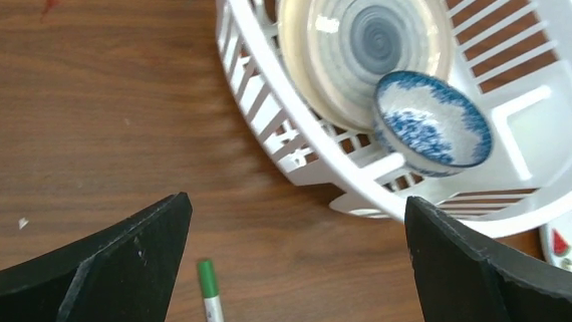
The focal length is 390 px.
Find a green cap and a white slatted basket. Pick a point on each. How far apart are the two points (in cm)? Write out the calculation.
Green cap: pixel (205, 267), depth ≈ 33.2 cm
White slatted basket: pixel (533, 65), depth ≈ 43.3 cm
Difference across the image ≈ 38.7 cm
Depth difference = 43.3 − 33.2 = 10.1 cm
Straight-line distance = √(difference across the image² + depth difference²) = √(38.7² + 10.1²) = 40.0 cm
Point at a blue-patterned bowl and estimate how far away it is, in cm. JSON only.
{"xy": [425, 120], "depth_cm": 40.9}
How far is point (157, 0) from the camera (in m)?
0.382
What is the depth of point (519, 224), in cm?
27.2
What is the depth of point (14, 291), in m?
0.063
